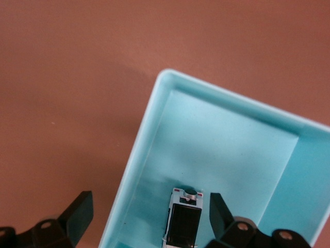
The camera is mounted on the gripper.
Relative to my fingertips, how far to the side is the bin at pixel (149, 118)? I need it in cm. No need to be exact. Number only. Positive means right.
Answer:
-1
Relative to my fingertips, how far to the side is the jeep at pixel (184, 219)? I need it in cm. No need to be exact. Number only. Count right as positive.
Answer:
4
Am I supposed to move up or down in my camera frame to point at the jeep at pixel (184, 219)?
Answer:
down
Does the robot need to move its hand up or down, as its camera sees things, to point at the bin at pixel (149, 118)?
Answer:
up
